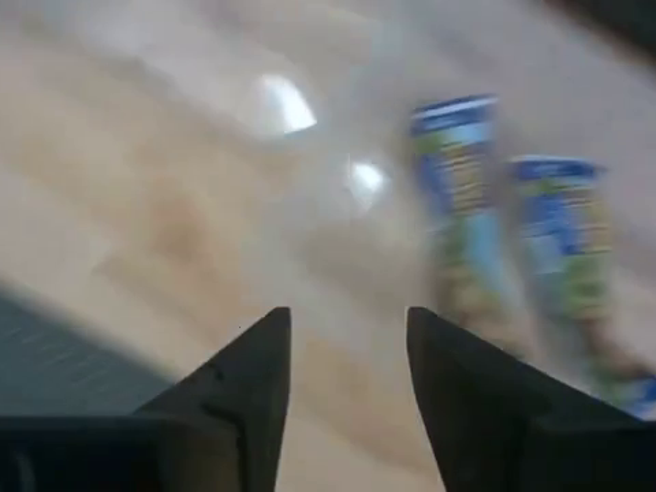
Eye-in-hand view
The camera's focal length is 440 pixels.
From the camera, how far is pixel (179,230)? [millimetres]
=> ~236 mm
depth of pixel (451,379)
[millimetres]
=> ~81 mm
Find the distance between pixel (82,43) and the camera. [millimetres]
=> ~236 mm
